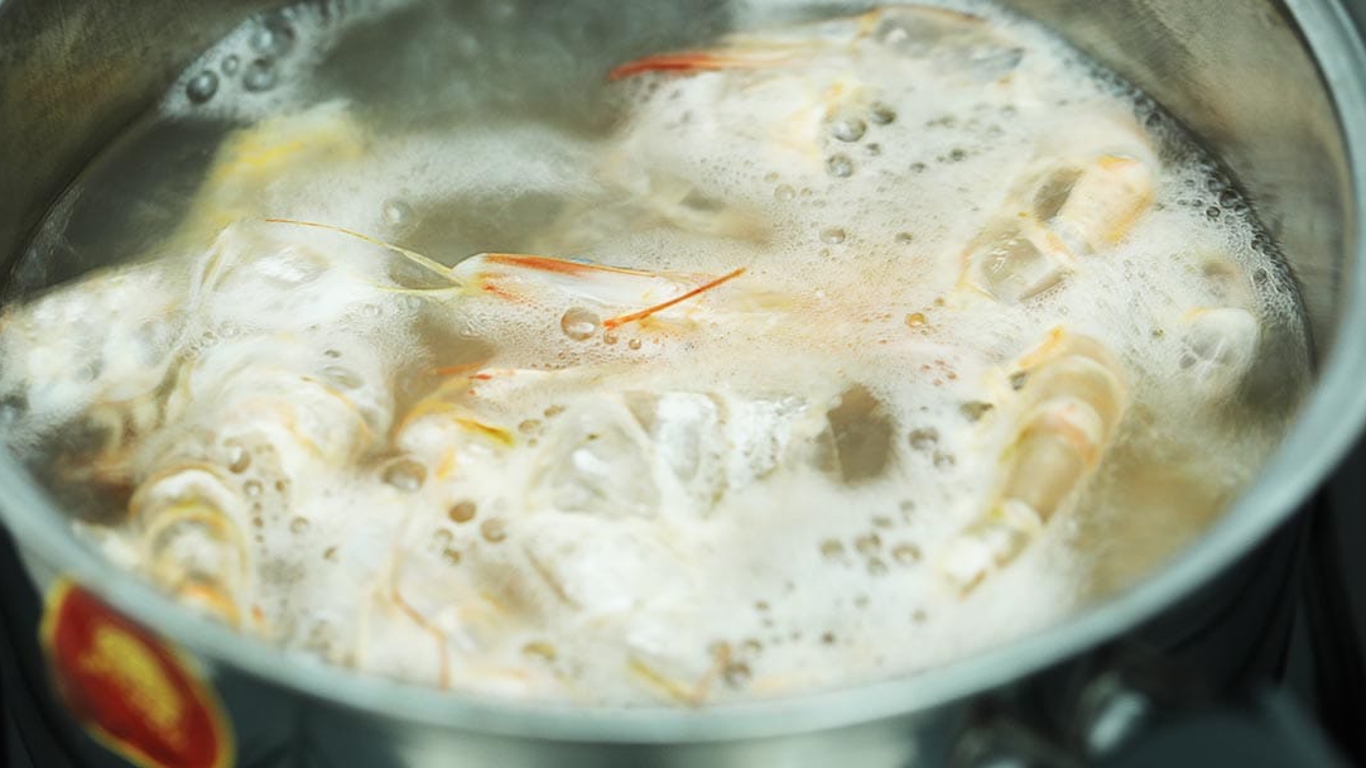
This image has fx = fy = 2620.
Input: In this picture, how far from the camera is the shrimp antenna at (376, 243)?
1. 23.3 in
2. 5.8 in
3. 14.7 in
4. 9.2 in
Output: 3
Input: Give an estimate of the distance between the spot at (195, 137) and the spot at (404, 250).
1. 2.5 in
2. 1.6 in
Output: 2
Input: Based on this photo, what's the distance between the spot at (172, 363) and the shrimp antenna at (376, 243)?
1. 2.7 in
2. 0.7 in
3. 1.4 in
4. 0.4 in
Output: 3
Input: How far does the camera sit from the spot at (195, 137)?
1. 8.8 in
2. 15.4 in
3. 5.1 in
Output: 2
